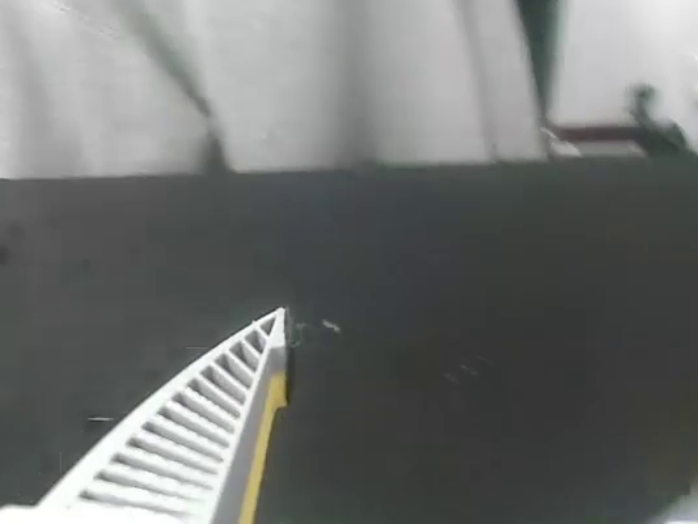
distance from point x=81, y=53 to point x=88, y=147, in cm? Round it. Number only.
10
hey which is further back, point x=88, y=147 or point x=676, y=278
point x=88, y=147
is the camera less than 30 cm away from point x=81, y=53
No.
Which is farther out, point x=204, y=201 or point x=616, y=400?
point x=204, y=201
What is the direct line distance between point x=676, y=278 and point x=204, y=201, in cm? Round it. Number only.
40
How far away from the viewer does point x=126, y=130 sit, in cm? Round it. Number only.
63
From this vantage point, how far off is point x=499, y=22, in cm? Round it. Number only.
57
